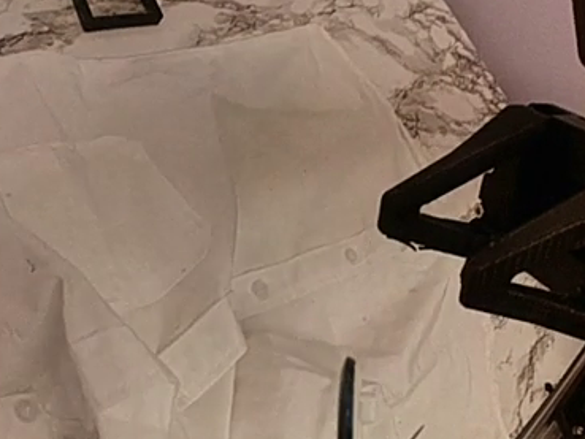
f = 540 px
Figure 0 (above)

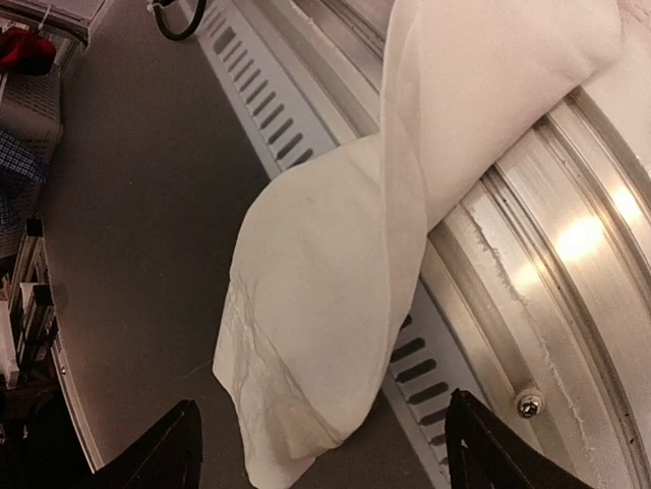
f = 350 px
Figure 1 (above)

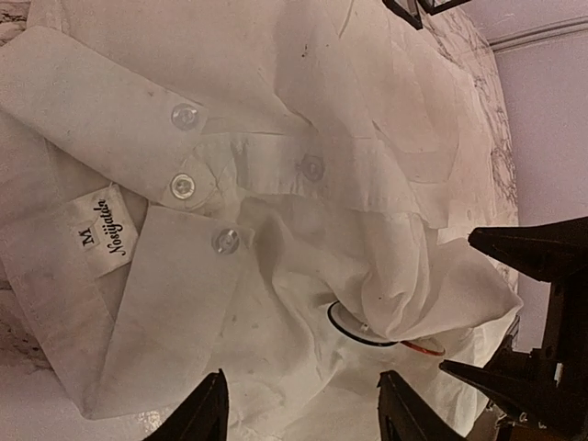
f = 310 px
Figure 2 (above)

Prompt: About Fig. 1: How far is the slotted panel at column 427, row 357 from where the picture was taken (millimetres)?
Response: Approximately 129 mm.

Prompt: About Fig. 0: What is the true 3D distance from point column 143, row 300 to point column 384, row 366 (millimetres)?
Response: Approximately 202 mm.

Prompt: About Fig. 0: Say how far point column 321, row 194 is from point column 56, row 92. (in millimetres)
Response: Approximately 219 mm.

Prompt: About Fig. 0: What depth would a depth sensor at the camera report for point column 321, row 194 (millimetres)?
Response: Approximately 433 mm.

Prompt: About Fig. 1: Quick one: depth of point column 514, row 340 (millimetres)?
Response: Approximately 112 mm.

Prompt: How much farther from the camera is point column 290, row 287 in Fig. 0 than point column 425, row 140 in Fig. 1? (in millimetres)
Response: 274 mm.

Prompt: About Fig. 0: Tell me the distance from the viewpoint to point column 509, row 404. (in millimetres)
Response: Approximately 457 mm.

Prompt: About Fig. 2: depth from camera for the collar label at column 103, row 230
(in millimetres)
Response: Approximately 112 mm.

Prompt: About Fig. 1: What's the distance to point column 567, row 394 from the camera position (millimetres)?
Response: Approximately 99 mm.

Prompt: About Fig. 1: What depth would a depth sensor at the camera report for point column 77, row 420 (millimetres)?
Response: Approximately 331 mm.

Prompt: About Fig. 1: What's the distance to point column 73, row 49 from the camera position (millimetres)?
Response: Approximately 399 mm.

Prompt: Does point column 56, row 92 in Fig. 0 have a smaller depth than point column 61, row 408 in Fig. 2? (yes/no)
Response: No.

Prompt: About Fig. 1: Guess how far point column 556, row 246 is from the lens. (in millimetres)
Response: Approximately 106 mm.

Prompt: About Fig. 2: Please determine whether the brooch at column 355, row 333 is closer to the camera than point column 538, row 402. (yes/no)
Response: No.

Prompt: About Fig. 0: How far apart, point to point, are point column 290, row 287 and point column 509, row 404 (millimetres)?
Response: Approximately 254 mm.

